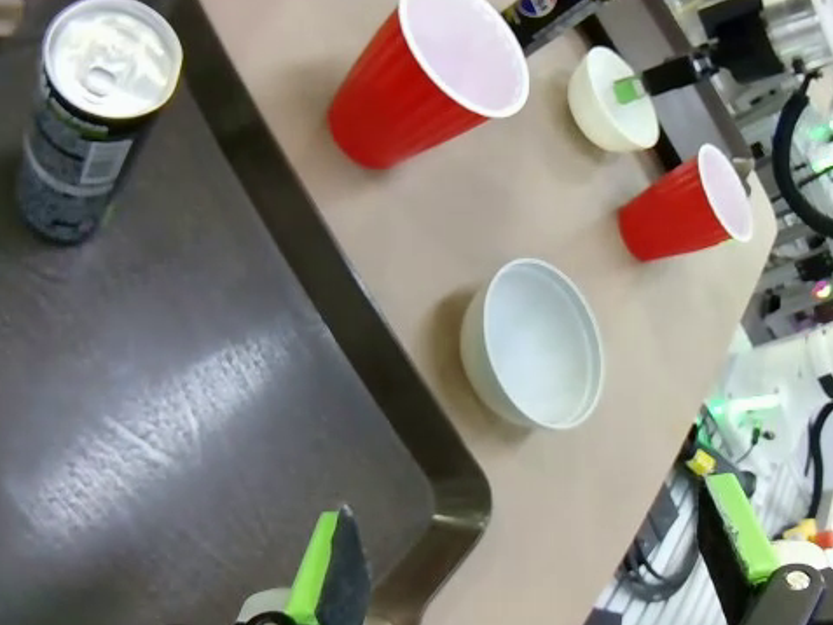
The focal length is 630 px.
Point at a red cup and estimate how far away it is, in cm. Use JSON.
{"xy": [414, 88], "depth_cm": 32.8}
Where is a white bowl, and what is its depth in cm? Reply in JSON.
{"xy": [530, 341], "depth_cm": 45.6}
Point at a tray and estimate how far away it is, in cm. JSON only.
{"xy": [173, 384], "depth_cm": 26.2}
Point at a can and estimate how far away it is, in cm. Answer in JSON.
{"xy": [110, 56], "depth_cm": 17.4}
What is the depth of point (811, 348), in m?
0.860
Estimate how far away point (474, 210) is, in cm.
46.4
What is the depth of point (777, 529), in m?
0.924
